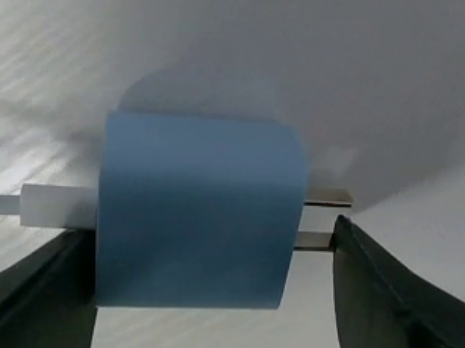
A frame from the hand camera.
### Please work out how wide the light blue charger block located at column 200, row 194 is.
That'd be about 4.1 cm.

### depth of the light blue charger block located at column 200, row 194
I'd estimate 11.9 cm.

